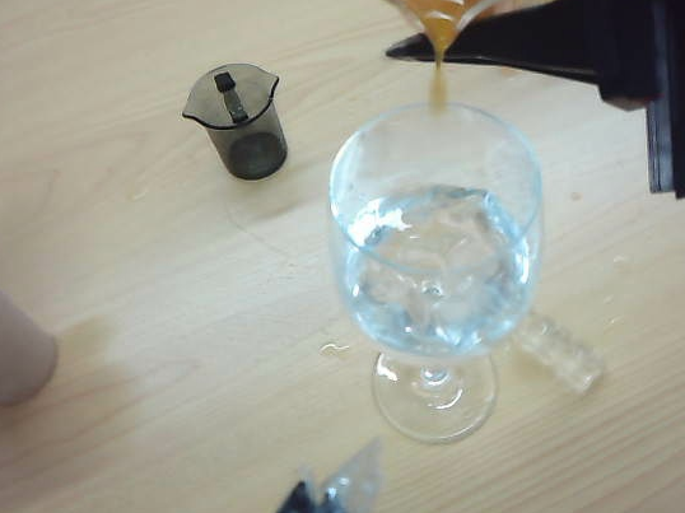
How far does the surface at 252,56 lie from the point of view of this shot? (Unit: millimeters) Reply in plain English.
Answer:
The z-distance from the camera to the surface at 252,56 is 511 mm.
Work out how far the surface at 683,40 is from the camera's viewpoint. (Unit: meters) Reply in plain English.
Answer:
The surface at 683,40 lies at roughly 0.149 m from the camera.
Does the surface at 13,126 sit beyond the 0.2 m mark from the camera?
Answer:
yes
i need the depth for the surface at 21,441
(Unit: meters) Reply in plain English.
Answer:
The surface at 21,441 lies at roughly 0.368 m from the camera.
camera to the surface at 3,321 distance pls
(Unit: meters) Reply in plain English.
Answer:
The surface at 3,321 sits 0.336 m from the camera.
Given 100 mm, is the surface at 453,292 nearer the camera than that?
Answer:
no
